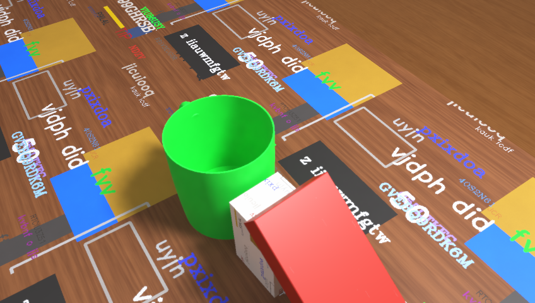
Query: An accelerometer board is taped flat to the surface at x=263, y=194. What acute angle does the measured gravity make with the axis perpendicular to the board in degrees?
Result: 0
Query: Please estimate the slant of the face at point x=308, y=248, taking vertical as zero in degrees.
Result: 53
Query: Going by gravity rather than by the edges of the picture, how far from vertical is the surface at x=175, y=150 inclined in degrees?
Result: 1
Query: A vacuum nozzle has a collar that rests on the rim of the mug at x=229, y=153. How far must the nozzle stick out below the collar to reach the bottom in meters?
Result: 0.08
